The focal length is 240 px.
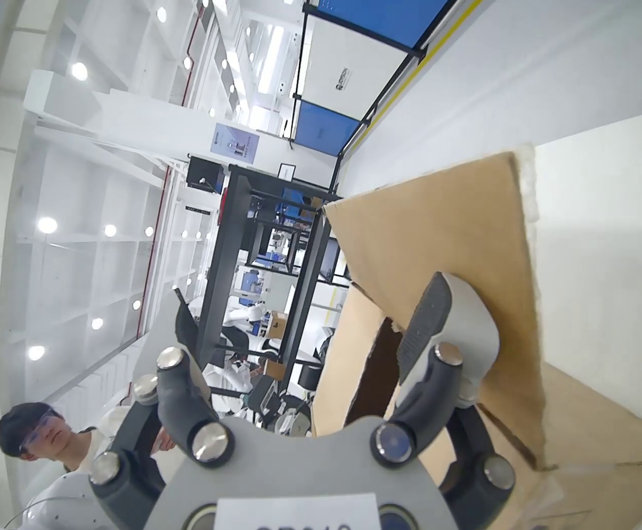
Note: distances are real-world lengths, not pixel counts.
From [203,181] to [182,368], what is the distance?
14.965 ft

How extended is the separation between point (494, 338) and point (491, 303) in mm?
18

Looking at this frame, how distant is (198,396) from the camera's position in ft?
0.225

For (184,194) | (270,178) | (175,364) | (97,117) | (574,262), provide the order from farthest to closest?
(184,194) → (97,117) → (270,178) → (574,262) → (175,364)

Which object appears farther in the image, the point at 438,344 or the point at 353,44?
the point at 353,44

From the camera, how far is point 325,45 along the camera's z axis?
224.2 centimetres

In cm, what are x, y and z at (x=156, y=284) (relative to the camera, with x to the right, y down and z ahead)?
(-366.5, 46.7, 528.3)

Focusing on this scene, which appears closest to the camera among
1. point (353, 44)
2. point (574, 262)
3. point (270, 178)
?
point (574, 262)

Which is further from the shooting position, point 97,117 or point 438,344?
point 97,117

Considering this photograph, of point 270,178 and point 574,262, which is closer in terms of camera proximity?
point 574,262

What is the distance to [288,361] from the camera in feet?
2.864

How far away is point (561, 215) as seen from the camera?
0.243 m

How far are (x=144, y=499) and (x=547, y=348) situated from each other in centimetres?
32.4

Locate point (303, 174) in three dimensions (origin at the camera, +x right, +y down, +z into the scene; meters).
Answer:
(-0.295, -1.406, 3.880)

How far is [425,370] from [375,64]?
3067mm

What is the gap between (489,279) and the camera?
86 millimetres

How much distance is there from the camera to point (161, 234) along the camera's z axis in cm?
511.0

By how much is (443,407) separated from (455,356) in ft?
0.050

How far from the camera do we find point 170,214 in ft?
16.679

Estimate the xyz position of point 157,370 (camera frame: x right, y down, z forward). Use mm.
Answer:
(-51, 33, 73)

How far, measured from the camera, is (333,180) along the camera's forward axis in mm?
3930

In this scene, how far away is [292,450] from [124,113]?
16.712 feet

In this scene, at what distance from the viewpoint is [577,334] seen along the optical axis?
20.9 centimetres
